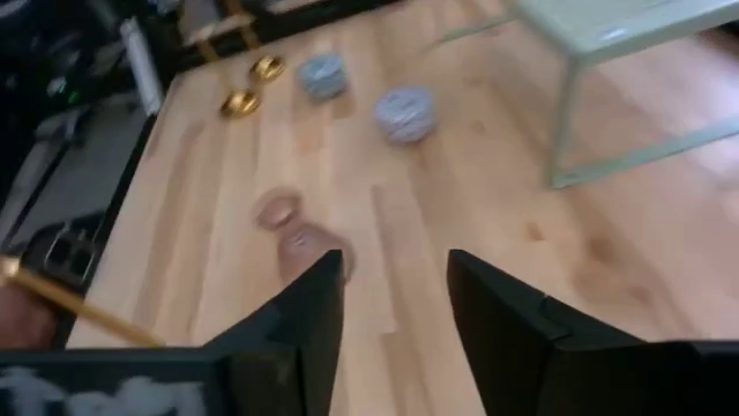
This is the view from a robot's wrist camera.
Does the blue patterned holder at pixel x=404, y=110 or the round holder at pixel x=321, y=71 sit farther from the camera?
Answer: the round holder
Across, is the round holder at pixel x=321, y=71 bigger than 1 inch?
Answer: yep
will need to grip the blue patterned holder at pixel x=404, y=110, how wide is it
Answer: 59 millimeters
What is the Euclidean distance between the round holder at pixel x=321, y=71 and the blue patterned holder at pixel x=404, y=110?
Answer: 158 millimeters
